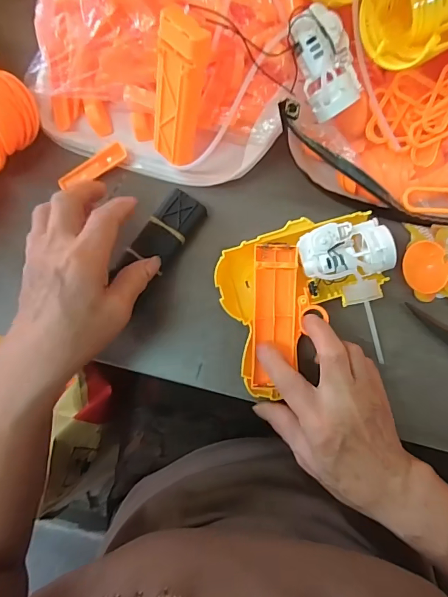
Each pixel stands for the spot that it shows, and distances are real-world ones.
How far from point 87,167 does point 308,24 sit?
203 millimetres

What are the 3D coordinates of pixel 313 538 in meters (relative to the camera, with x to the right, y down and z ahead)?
(0.070, 0.184, 0.302)

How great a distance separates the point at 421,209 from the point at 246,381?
0.626 ft

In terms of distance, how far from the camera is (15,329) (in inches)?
10.65

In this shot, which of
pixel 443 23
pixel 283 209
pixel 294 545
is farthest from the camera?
pixel 283 209

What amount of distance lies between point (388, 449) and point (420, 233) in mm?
182

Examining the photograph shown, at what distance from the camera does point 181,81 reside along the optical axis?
290mm

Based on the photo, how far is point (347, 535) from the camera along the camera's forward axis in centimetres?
30.6

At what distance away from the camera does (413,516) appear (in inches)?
10.20

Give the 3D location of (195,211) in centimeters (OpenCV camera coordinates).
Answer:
(-2.0, -7.0, 34.3)

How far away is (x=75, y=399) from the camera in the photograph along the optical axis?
1.573 feet

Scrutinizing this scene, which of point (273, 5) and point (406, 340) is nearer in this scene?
point (273, 5)

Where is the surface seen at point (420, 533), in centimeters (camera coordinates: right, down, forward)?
(13.4, 16.0, 25.8)

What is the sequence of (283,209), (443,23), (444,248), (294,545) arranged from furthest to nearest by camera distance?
(283,209) → (444,248) → (443,23) → (294,545)

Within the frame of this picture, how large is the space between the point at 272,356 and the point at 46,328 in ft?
0.482

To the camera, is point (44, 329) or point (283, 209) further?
point (283, 209)

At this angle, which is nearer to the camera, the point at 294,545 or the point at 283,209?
the point at 294,545

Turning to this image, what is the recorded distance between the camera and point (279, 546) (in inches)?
9.63

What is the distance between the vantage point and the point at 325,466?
26.8 centimetres

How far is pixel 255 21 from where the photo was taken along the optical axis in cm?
28.3

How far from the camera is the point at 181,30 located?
0.865ft

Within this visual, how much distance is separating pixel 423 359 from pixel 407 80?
0.220 metres

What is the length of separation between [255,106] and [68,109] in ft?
0.524
